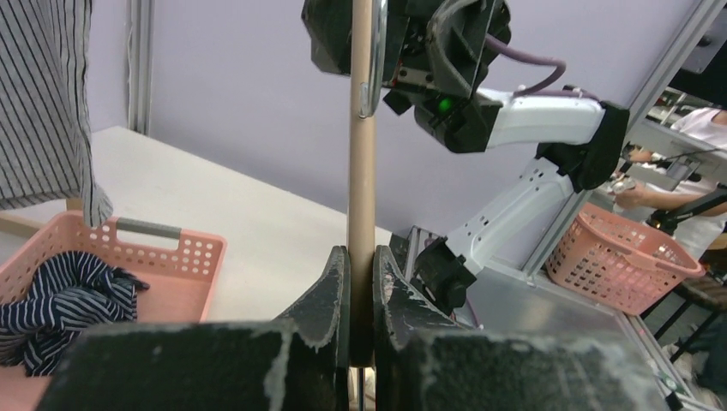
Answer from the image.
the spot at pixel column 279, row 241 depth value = 69.9 cm
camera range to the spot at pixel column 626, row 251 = 79.7 cm
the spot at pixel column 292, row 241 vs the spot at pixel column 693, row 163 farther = the spot at pixel column 693, row 163
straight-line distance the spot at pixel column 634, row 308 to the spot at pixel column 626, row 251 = 18.1 cm
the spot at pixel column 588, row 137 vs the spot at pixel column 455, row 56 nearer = the spot at pixel column 455, row 56
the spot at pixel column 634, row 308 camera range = 87.3 cm
